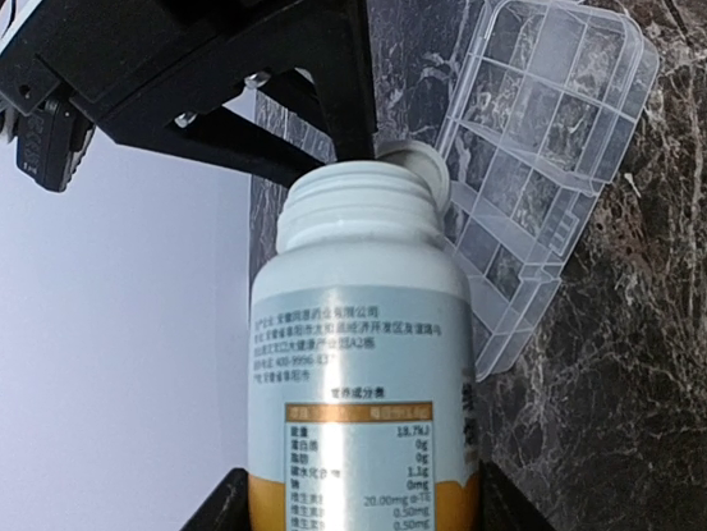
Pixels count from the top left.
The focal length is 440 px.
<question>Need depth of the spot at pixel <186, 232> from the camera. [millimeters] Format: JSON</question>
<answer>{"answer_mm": 504}</answer>
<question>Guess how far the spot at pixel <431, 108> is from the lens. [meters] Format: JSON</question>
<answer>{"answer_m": 0.194}</answer>
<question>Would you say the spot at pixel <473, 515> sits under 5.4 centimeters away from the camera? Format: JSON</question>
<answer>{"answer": false}</answer>
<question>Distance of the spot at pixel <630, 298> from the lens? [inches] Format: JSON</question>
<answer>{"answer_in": 4.2}</answer>
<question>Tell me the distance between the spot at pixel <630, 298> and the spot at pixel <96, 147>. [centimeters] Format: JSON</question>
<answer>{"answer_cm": 54.8}</answer>
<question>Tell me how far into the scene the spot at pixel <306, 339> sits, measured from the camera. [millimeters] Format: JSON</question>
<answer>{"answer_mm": 74}</answer>
